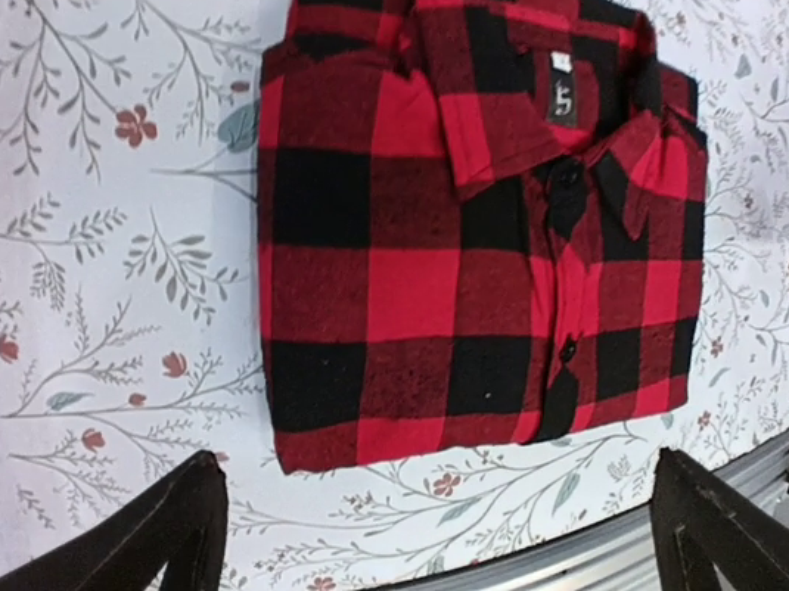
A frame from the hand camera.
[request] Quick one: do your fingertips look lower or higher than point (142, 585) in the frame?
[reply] Higher.
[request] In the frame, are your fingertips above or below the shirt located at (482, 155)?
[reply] Below.
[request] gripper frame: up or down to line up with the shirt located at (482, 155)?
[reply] Up.
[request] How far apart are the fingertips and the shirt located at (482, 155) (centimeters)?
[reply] 14.1 centimetres.
